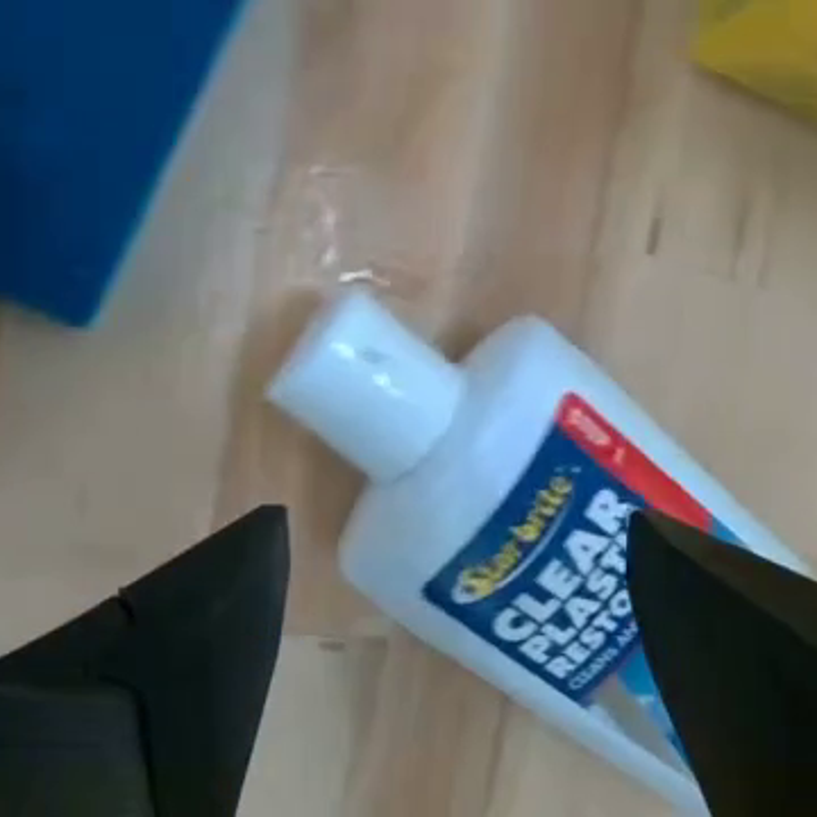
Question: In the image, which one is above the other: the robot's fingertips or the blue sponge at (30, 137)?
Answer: the blue sponge at (30, 137)

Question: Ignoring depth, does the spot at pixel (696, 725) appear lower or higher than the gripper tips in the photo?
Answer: lower

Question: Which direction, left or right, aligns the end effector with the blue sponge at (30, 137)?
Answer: left

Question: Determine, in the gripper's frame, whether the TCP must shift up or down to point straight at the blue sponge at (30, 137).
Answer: up

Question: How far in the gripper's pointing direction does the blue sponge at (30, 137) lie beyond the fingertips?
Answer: approximately 31 mm

